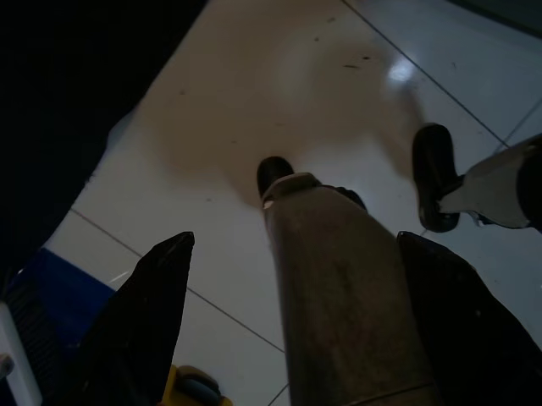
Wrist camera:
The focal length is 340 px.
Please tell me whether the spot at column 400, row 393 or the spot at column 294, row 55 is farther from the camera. The spot at column 294, row 55.
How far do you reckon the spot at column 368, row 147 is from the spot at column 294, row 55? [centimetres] 18.9 centimeters.
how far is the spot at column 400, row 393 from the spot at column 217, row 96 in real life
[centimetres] 50.4 centimeters.
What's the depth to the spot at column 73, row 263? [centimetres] 58.3 centimeters.
